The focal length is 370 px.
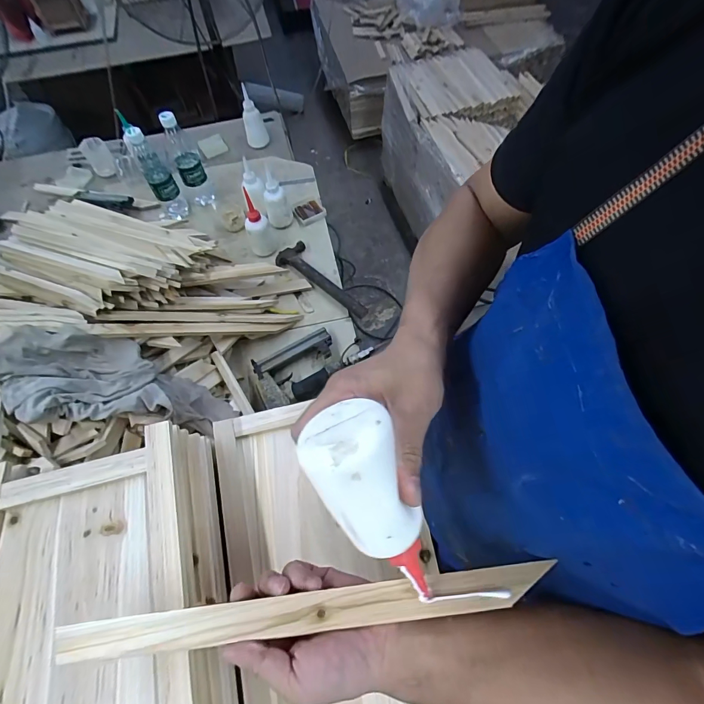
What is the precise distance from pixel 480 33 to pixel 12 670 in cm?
245.3

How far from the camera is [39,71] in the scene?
164.5 centimetres

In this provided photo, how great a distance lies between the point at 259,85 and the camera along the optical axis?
6.885ft

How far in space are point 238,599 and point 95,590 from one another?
0.162 meters

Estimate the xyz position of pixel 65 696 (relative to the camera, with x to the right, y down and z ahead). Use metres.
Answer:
(-0.249, 0.300, 0.325)

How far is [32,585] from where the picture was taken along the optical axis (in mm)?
368

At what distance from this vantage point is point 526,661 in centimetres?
27.5

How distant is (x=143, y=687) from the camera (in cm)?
32.7

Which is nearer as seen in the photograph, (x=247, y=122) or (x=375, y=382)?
(x=375, y=382)

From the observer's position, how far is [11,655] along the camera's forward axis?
1.119 feet

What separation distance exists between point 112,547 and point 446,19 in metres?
2.342

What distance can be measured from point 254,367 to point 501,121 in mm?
1371

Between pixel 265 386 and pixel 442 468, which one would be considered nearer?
pixel 442 468

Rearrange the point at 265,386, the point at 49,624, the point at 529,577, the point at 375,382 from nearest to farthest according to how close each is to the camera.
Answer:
the point at 375,382 → the point at 529,577 → the point at 49,624 → the point at 265,386

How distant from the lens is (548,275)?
0.243 metres

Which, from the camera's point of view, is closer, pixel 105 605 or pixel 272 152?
pixel 105 605

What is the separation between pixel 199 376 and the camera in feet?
2.447

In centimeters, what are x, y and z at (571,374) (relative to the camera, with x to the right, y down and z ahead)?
(12.7, 1.3, 21.7)

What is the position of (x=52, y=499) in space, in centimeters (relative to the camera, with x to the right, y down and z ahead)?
(-32.0, 15.8, 40.0)

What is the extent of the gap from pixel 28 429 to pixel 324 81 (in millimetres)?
2211

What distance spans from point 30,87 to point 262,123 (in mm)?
1739

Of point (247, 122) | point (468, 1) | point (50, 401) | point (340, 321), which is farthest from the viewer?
point (468, 1)

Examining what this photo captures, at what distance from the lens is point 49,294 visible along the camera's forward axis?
73.8 centimetres
